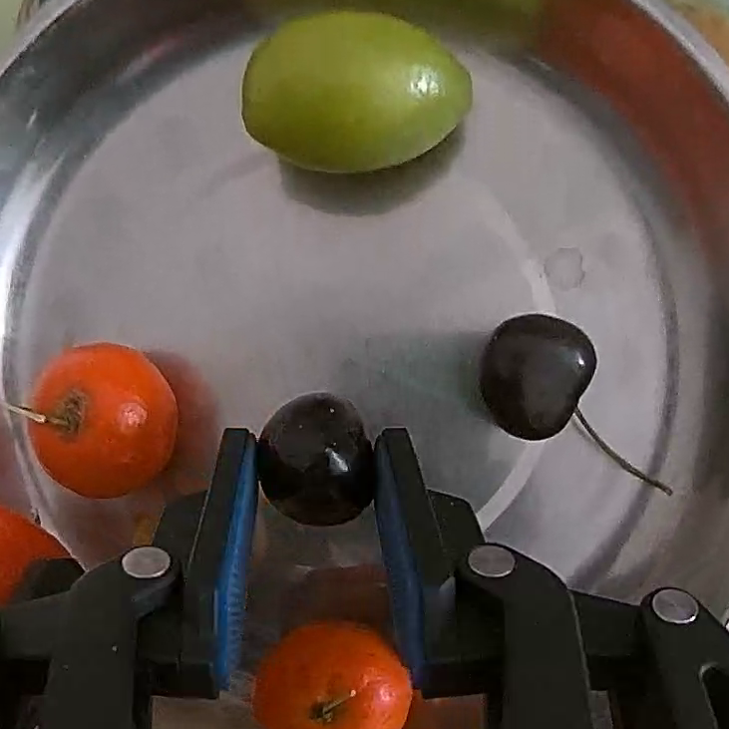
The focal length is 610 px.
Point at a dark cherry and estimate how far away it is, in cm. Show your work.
Location: (313, 471)
Opposite edges: (304, 395), (325, 524)
Span in pixels = sqrt((325 - 304)^2 + (524 - 395)^2) = 131 px
True span: about 2.6 cm
Distance = focal length * true span / span in pixels = 610 * 2.6 / 131 = 12.1 cm
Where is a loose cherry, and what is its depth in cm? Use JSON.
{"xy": [536, 375], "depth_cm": 12.3}
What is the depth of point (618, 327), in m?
0.14
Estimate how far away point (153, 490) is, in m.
0.15
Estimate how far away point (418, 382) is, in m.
0.15
